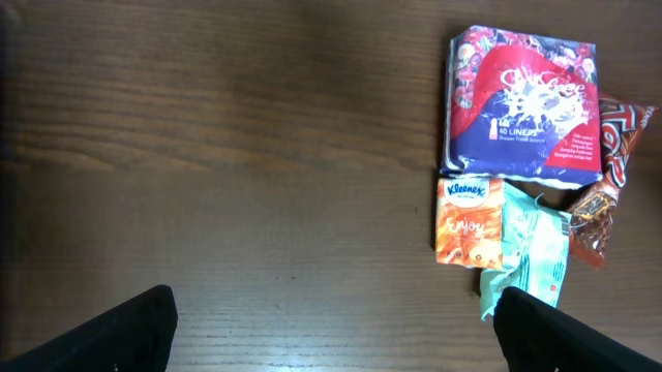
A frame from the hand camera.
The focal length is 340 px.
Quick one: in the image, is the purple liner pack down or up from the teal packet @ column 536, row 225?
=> up
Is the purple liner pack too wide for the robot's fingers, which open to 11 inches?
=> no
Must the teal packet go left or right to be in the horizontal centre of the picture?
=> left
